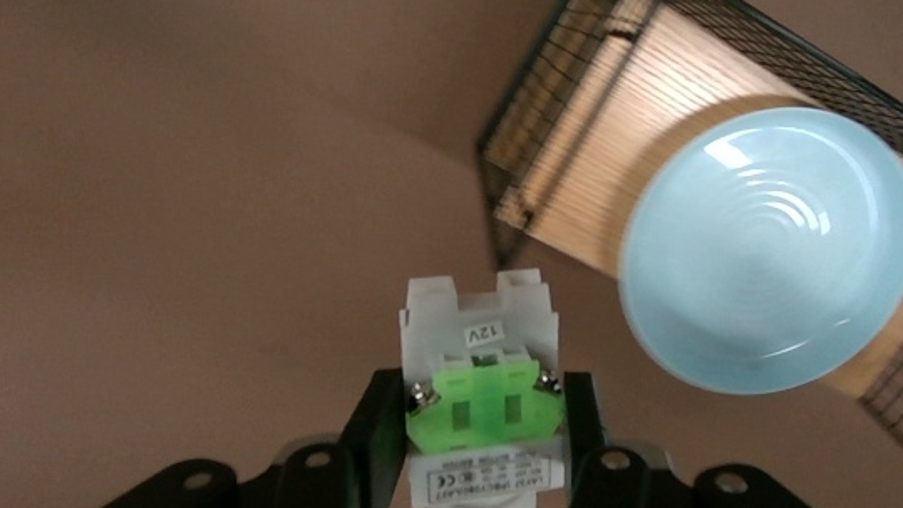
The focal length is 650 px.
Measured from the camera, the plate is 405 mm away.
The true width of the plate is 185 mm.
